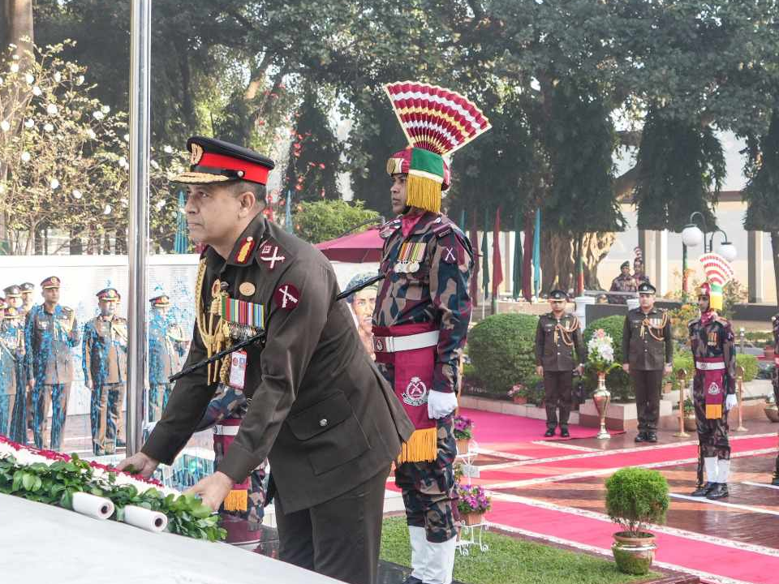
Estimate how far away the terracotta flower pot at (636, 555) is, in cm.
632.4
